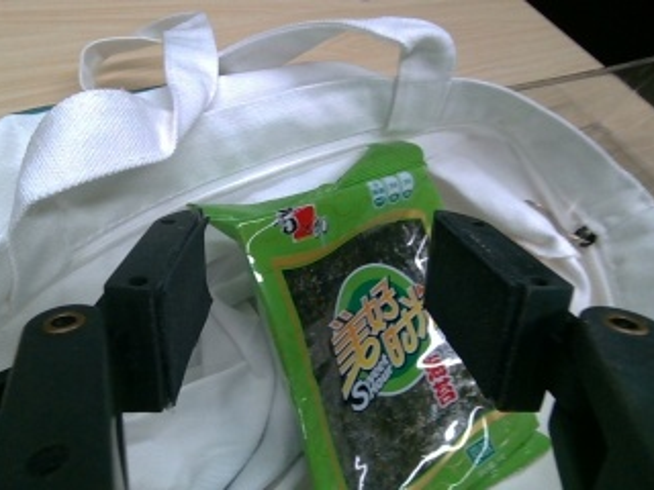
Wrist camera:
**Question:** Is the seaweed packet located at (x=368, y=337) less than 10 cm away from where the picture was taken?
**Answer:** No.

**Question:** what depth is point (x=593, y=270) at
**Answer:** 20.8 cm.

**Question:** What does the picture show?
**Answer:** A black two-fingered gripper is positioned around a green snack packet lying in a white fabric bag on a wooden surface.

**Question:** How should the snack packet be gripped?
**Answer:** Gently, to avoid crushing the contents.

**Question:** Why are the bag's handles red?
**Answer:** They aren't red; they're white.

**Question:** How far apart, point to point, are the seaweed packet located at (x=368, y=337) and point (x=377, y=346)?
**Answer:** 0.5 cm.

